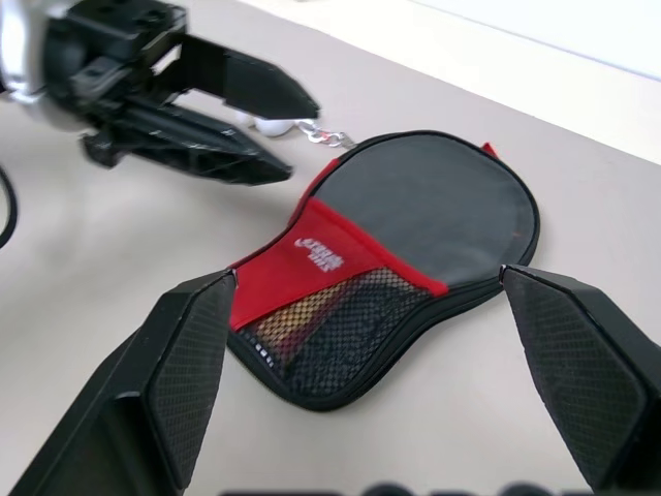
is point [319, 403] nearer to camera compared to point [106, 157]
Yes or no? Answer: no
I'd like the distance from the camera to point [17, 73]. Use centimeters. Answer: 17.4
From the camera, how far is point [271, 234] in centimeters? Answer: 31.9
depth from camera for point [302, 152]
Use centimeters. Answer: 37.8
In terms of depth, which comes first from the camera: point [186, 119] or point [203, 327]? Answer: point [203, 327]
